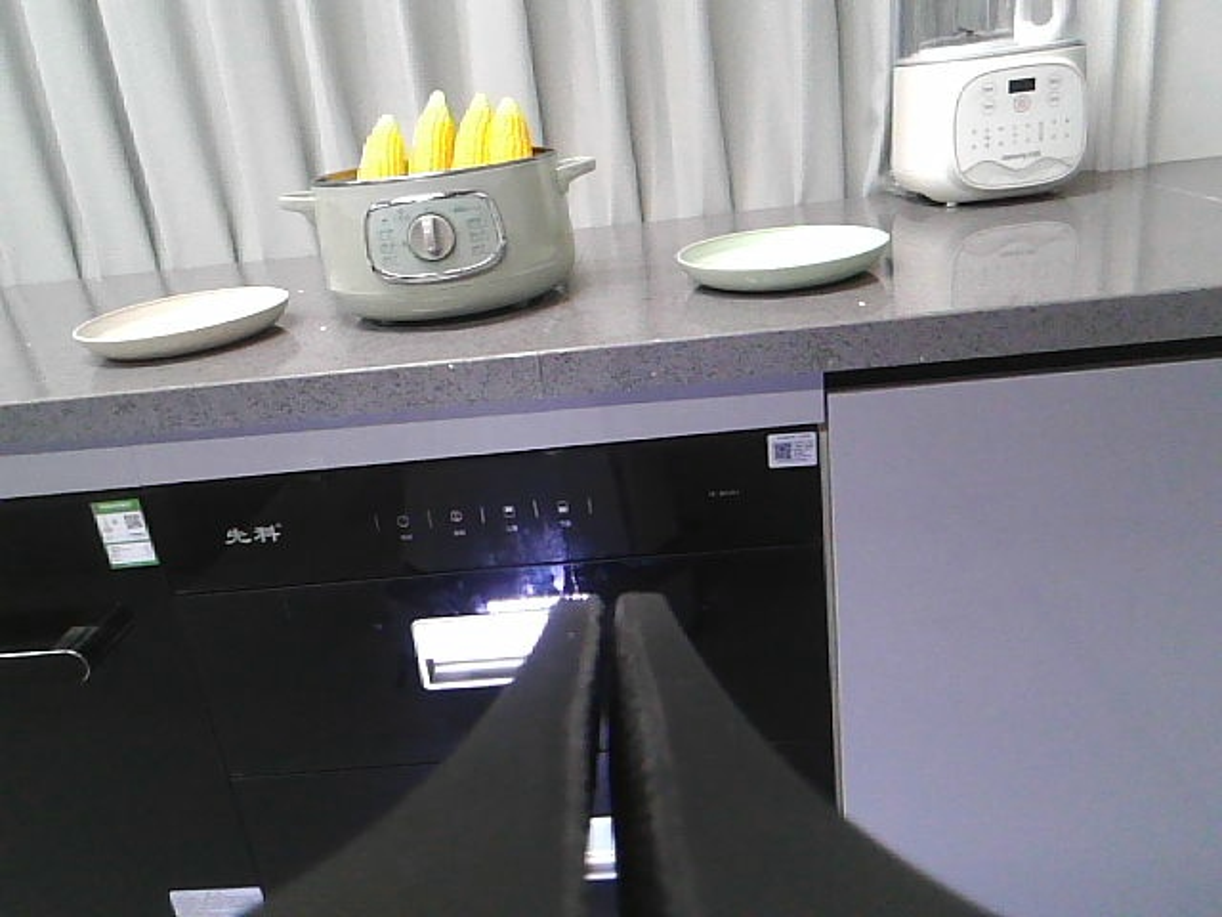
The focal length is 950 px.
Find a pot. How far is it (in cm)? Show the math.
Position in the image: (461, 239)
Endpoints: (436, 172), (451, 315)
Size in pixels = sqrt((451 - 436)^2 + (315 - 172)^2) = 144 px
Physical size: about 12.3 cm
Distance from the camera = focal length * physical size / size in pixels = 950 * 12.3 / 144 = 81.1 cm
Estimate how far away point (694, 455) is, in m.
0.795
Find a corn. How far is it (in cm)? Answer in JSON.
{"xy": [434, 125], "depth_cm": 98.7}
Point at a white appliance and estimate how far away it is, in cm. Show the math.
Position in the image: (990, 71)
Endpoints: (892, 102), (1085, 102)
Size in pixels = 1085 - 892 = 193 px
Physical size: about 21.7 cm
Distance from the camera = focal length * physical size / size in pixels = 950 * 21.7 / 193 = 106.8 cm
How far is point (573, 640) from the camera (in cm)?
10.1
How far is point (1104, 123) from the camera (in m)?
1.246
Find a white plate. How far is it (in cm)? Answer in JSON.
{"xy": [770, 249], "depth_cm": 97.7}
